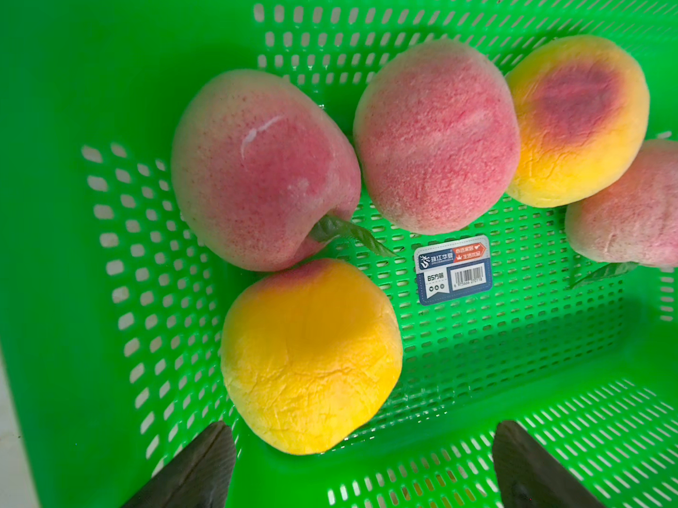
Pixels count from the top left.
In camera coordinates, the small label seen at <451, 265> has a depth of 196 mm.
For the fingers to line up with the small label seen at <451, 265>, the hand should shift 58 mm to the right.
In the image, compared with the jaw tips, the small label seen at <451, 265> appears higher.
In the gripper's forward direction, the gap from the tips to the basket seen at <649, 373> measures 113 mm.
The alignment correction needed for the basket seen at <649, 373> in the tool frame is 217 mm to the right and 86 mm down.
